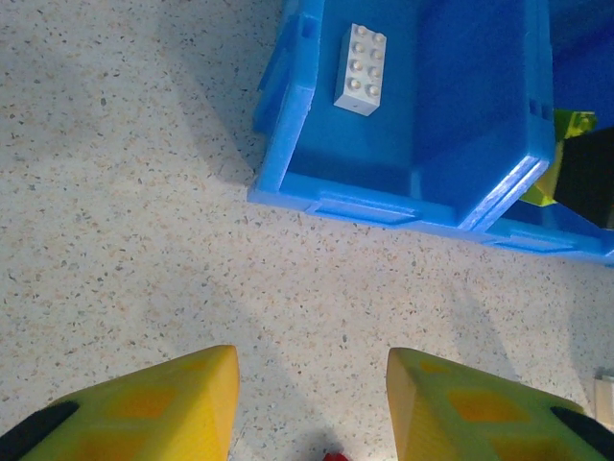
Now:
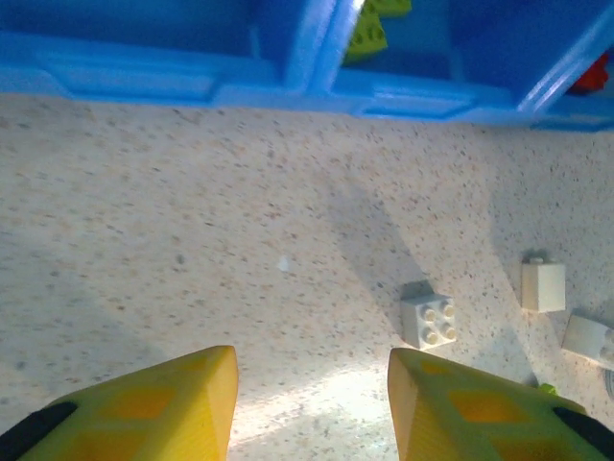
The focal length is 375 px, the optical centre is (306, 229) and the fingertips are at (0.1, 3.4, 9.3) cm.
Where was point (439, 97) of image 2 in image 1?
[552, 241]
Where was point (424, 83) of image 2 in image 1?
[542, 230]
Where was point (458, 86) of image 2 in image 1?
[564, 234]
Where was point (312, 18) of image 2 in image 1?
[496, 191]
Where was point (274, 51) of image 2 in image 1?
[453, 200]
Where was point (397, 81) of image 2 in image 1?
[524, 226]
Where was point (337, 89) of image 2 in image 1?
[488, 230]
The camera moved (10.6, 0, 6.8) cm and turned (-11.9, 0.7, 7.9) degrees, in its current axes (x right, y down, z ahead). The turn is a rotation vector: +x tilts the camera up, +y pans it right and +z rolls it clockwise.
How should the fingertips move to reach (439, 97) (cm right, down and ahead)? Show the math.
Match in image 1: (552, 241)
Lens distortion: small
Corrected for the turn = (552, 241) rotated by (11.9, -0.7, -7.9) degrees = (545, 128)
Disparity in x = 545 - 439 = 106 px
Pixels from centre = 545 - 306 = 239 px
Depth = (focal length * move right - pixels from centre * move ahead) / disparity = (375 * 10.6 - 239 * 6.8) / 106 = (3975 - 1625.2) / 106 = 2349.8 / 106 = 22.2 cm
Right of the camera = (x - centre x) * depth / focal length = (439 - 306) * 22.2 / 375 = 7.9 cm
Down from the camera = (y - centre y) * depth / focal length = (97 - 229) * 22.2 / 375 = -7.8 cm
From the fingertips = (right, down, depth) - fingertips = (7.9, -7.8, 22.2) - (0.1, 3.4, 9.3) = (7.8, -11.2, 12.9) cm
Is that point where the fingertips would close? no
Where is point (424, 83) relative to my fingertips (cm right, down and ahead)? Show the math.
Match in image 1: (542, 230)
Lens distortion: small
Corrected for the turn = (542, 230) rotated by (11.9, -0.7, -7.9) degrees = (535, 118)
Disparity in x = 535 - 424 = 111 px
Pixels from centre = 535 - 306 = 229 px
Depth = (focal length * move right - pixels from centre * move ahead) / disparity = (375 * 10.6 - 229 * 6.8) / 111 = (3975 - 1557.2) / 111 = 2417.8 / 111 = 21.8 cm
Right of the camera = (x - centre x) * depth / focal length = (424 - 306) * 21.8 / 375 = 6.9 cm
Down from the camera = (y - centre y) * depth / focal length = (83 - 229) * 21.8 / 375 = -8.5 cm
From the fingertips = (right, down, depth) - fingertips = (6.9, -8.5, 21.8) - (0.1, 3.4, 9.3) = (6.8, -11.9, 12.5) cm
Is that point where the fingertips would close? no
